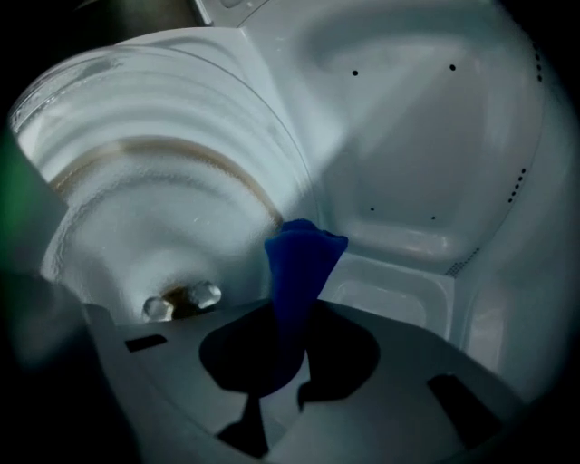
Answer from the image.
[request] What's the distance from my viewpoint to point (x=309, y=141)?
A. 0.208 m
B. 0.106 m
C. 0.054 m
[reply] B
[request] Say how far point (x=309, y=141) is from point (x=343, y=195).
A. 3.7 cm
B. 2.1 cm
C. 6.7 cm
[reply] C
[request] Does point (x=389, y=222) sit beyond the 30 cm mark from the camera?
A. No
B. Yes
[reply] A
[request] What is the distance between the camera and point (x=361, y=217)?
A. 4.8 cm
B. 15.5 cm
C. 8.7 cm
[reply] B
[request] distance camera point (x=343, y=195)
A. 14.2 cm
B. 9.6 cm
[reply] A
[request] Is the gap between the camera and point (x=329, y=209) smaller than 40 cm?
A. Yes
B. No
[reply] A
